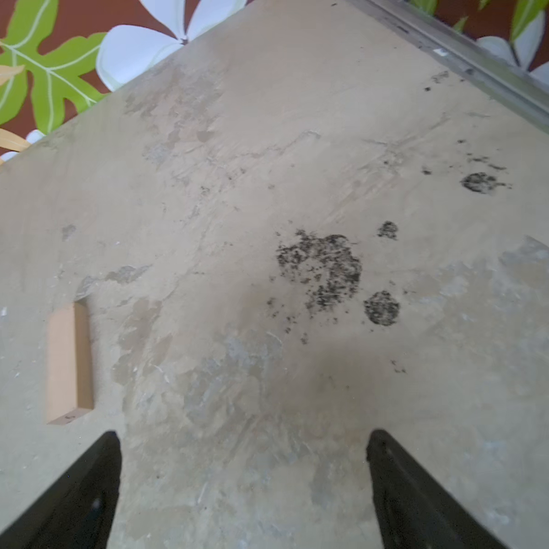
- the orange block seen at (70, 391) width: 2.9 cm
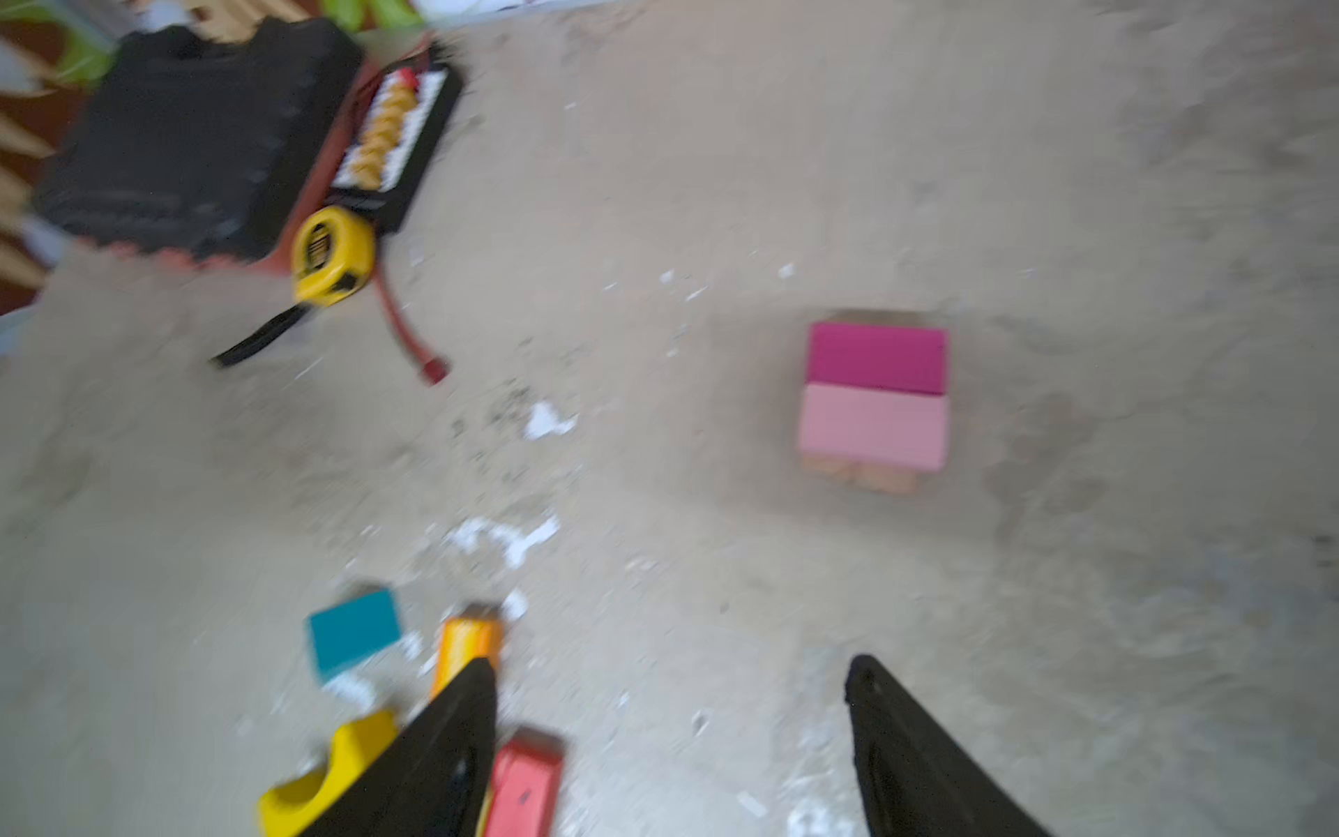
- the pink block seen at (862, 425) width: 3.1 cm
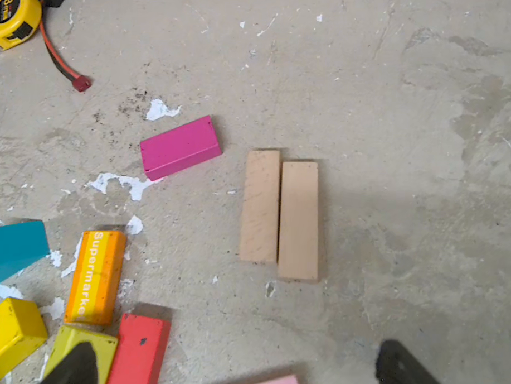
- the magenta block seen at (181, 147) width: 3.1 cm
